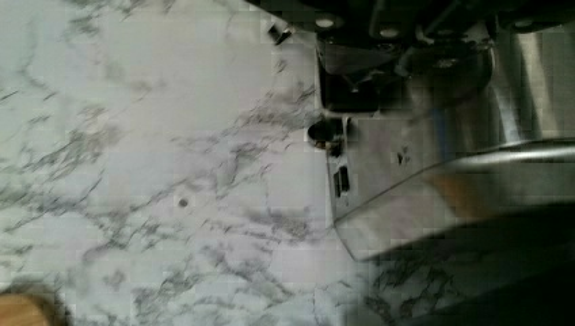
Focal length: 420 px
Estimate the camera's range to the surface at (301, 37). Give it in m.

0.351 m

Estimate the camera's range to the surface at (450, 120). Give it in m.

0.158 m

Estimate the camera's range to the surface at (377, 216). Give it in m.

0.215 m

Estimate the camera's range to the surface at (364, 279). Give it in m.

0.302 m

